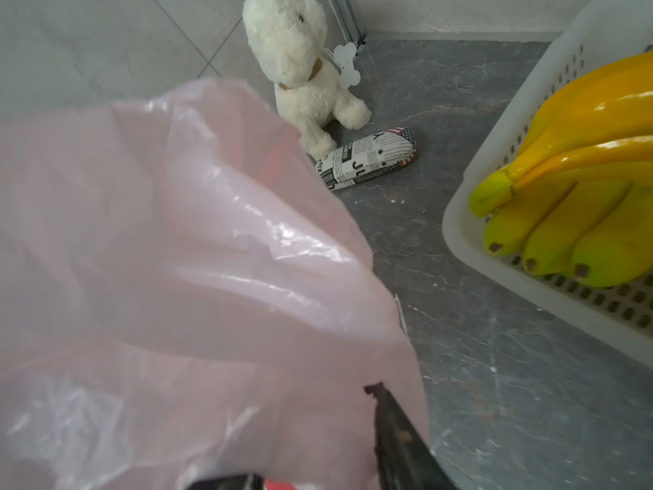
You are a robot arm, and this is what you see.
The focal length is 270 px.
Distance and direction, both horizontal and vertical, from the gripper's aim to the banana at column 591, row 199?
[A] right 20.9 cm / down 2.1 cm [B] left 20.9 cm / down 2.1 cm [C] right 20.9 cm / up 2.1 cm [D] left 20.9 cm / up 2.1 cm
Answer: [C]
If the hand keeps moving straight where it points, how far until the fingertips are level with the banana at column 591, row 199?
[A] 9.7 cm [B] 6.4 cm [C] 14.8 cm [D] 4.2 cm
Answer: [C]
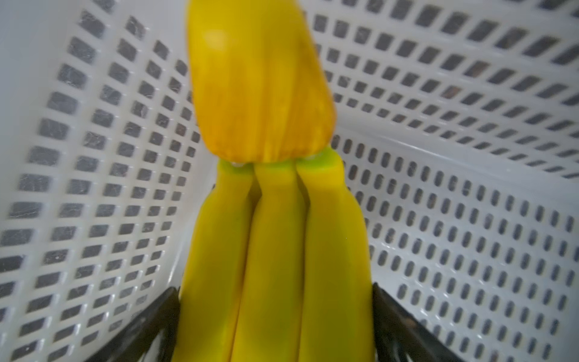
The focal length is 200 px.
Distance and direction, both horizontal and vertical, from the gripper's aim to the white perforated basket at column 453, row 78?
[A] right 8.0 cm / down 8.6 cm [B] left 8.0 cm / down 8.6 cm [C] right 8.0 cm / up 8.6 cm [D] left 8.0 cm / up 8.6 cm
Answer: [C]
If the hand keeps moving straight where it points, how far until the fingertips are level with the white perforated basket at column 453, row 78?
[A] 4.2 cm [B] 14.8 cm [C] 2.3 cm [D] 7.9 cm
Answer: [A]
